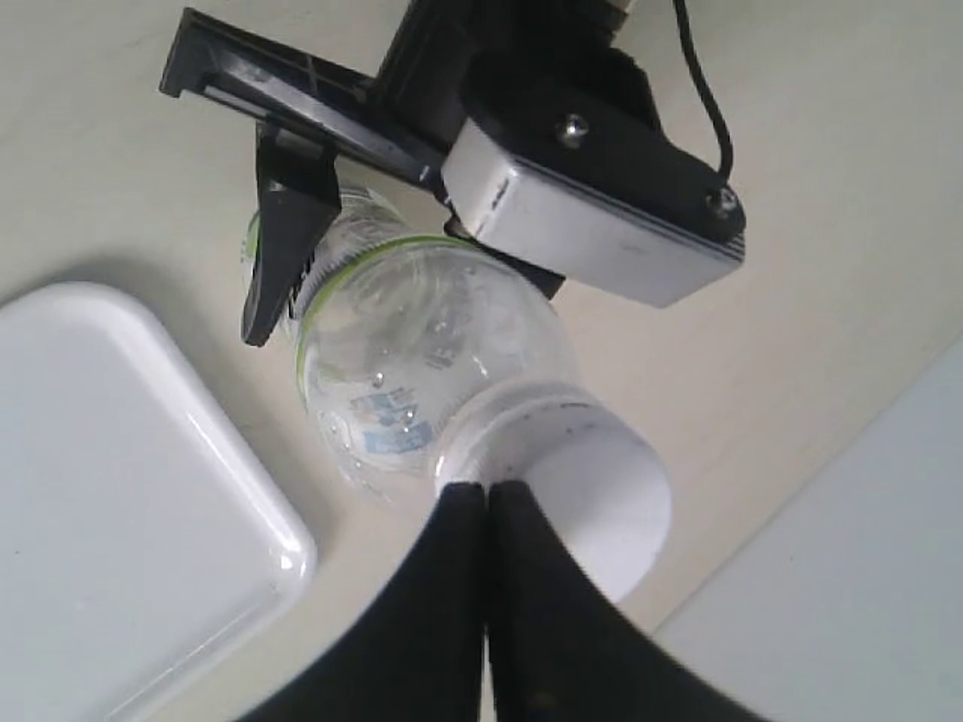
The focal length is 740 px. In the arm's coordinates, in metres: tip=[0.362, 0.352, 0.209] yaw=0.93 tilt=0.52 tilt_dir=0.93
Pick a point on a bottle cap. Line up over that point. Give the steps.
Bottle cap: at (580, 482)
Going straight down, the gripper lands at: (401, 446)
Error right in the image ≈ 0.012 m
Error up in the image ≈ 0.011 m (measured in the arm's xy plane; from this camera angle, the point appears below the landing spot)
Image right, in the arm's axes = (cos(yaw), sin(yaw)) = (cos(0.93), sin(0.93)) = (0.598, 0.802)
Image up, in the arm's axes = (-sin(yaw), cos(yaw)) = (-0.802, 0.598)
Move = error right · image right + error up · image up = 0.012 · (0.598, 0.802) + 0.011 · (-0.802, 0.598) = (-0.002, 0.016) m
Target = tip + move = (0.362, 0.352) + (-0.002, 0.016) = (0.360, 0.368) m
Distance to move = √((-0.002)² + 0.016²) = 0.016 m
Lined up already (within 0.02 m)? 0.016 < 0.02, so yes
